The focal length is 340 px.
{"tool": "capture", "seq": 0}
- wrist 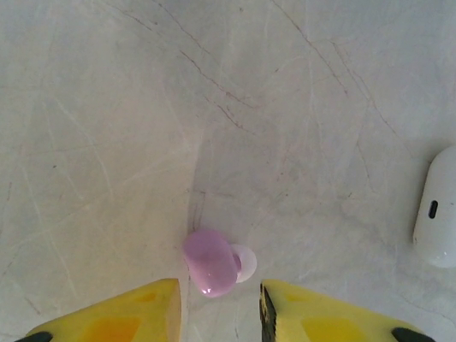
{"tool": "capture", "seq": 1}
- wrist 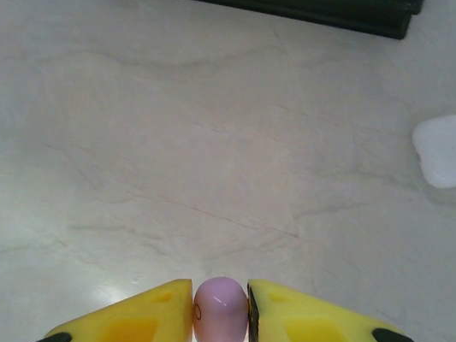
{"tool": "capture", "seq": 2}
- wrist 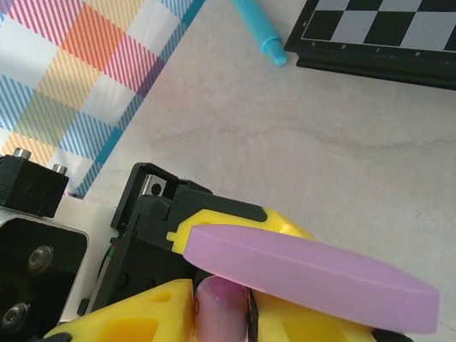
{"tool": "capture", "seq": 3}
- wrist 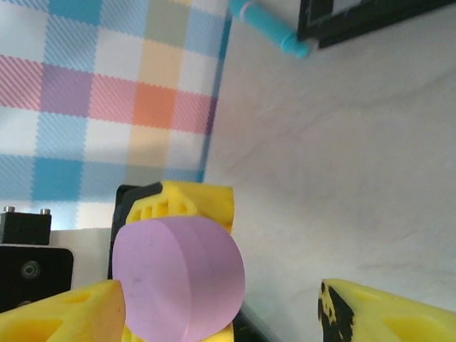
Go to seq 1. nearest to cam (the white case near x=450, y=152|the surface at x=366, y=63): white case near x=450, y=152
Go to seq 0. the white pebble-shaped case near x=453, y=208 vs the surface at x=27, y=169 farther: white pebble-shaped case near x=453, y=208
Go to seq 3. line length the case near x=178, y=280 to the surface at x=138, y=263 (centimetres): 2.3
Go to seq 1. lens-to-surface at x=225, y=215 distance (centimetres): 32.2
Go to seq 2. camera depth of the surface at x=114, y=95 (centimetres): 67.6
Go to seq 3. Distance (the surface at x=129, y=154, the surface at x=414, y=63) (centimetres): 54.3
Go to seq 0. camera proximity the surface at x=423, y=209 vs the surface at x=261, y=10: surface at x=261, y=10
